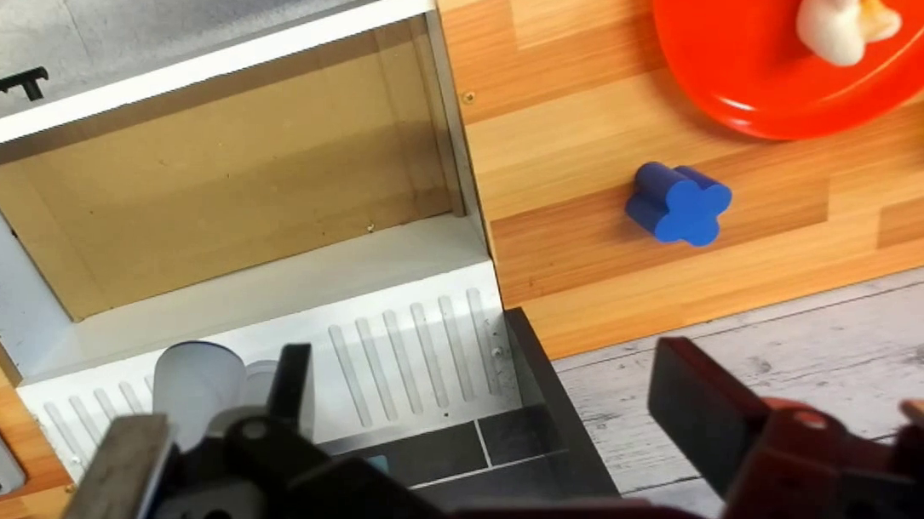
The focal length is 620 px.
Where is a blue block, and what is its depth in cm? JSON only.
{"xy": [682, 206], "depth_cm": 32.9}
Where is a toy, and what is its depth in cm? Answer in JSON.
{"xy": [838, 26], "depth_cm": 29.4}
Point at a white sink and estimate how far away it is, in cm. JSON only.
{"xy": [171, 81], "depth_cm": 33.7}
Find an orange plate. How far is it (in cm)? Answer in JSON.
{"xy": [754, 86], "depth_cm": 33.1}
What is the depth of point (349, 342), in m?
0.41
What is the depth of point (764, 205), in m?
0.37
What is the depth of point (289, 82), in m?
0.42
